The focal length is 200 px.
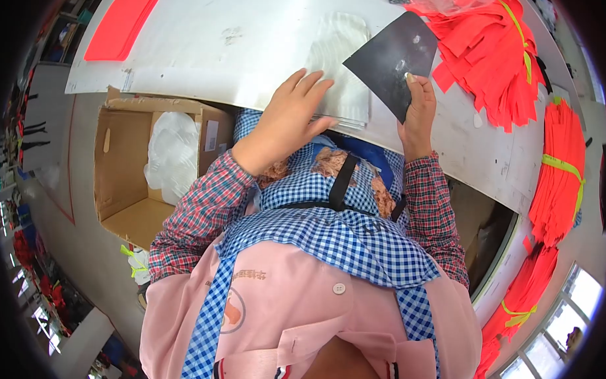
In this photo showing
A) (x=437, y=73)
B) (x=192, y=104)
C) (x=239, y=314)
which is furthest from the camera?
(x=437, y=73)

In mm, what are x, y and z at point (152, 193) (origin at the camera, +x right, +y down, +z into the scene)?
(-580, 15, 625)

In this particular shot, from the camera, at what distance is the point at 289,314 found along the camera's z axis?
14.5 cm

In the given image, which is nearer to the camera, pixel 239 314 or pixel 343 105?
pixel 239 314

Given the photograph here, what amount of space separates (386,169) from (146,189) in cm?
83.0

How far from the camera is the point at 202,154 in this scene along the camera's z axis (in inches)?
13.51

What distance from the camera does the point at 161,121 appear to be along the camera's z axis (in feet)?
1.773

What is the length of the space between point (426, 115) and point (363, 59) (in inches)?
5.26

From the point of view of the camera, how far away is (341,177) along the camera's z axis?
0.345 meters

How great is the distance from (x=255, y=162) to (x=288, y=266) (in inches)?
5.49

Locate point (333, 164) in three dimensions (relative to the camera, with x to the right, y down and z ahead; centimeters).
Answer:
(5.8, -4.7, 38.5)

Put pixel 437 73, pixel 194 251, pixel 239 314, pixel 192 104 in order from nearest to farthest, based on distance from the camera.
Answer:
pixel 239 314
pixel 194 251
pixel 192 104
pixel 437 73

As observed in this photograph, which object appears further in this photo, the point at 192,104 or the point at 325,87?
the point at 192,104

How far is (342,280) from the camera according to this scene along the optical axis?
0.178m

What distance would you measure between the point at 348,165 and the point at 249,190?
19.3 cm

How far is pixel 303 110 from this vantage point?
0.250 m

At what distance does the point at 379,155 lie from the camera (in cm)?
46.4

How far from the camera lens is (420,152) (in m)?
0.296

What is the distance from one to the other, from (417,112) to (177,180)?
696 mm

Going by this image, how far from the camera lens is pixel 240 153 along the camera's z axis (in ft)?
0.842

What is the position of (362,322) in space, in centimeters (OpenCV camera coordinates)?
(4.9, 11.0, 13.6)

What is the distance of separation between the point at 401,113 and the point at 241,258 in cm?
31.6

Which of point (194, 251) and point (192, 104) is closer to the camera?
point (194, 251)
